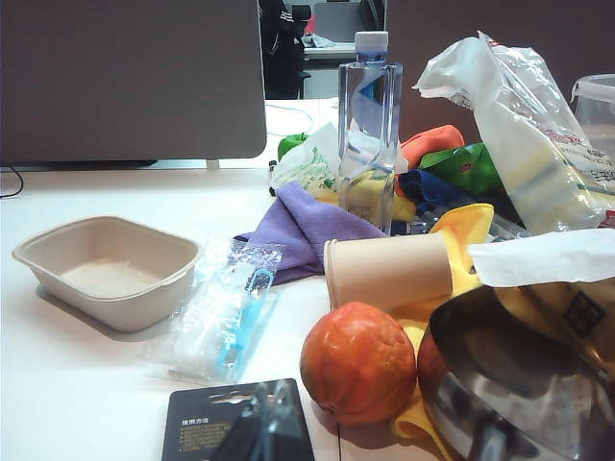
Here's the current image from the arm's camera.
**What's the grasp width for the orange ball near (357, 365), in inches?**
2.8 inches.

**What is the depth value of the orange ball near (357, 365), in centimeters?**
25.4 centimeters.

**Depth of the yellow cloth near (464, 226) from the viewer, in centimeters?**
42.5 centimeters.

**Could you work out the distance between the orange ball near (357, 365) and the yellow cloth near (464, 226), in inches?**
8.9 inches.

